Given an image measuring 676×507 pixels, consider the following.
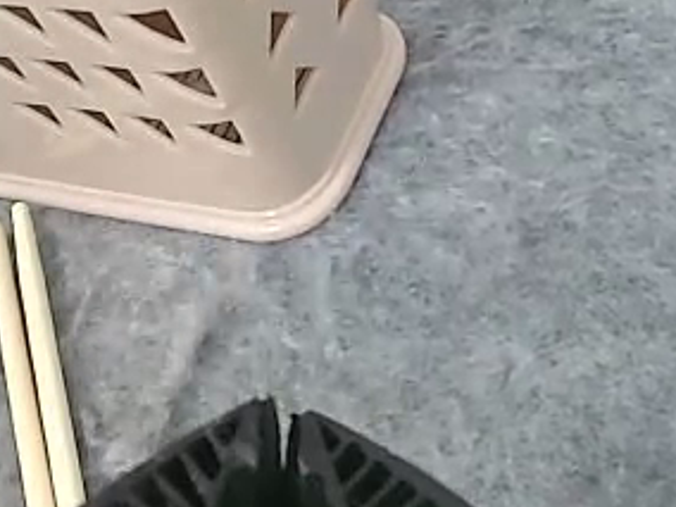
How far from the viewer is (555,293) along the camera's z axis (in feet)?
0.699

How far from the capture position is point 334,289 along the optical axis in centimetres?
22.8

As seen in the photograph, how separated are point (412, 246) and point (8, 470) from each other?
0.317 feet

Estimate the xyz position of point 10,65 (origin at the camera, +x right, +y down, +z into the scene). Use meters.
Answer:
(-0.069, -0.040, 0.226)

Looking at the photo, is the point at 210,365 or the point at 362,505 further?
the point at 210,365

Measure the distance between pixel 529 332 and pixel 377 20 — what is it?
8.7 cm

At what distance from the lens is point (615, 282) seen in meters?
0.211

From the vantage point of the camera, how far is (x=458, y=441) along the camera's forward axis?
0.202m

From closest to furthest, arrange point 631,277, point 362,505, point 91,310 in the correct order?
point 362,505 → point 631,277 → point 91,310

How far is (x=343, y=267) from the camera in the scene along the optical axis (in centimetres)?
23.1

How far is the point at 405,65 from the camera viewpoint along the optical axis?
26.0cm

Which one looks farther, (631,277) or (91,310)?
(91,310)

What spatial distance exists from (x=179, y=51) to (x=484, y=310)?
78mm

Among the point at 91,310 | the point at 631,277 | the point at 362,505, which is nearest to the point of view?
the point at 362,505

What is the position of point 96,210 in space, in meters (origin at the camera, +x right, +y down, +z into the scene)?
(-0.058, -0.010, 0.259)

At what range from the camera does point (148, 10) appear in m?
0.189

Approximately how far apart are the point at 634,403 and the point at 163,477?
11.1 centimetres

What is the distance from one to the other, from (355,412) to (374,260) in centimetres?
3.6

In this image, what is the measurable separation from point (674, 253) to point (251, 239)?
9.1cm

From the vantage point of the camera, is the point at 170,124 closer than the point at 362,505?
No

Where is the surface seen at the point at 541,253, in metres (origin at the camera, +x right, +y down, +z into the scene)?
(0.042, 0.000, 0.219)

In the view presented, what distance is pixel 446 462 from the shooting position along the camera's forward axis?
20.0 centimetres

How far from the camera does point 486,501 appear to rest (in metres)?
0.194
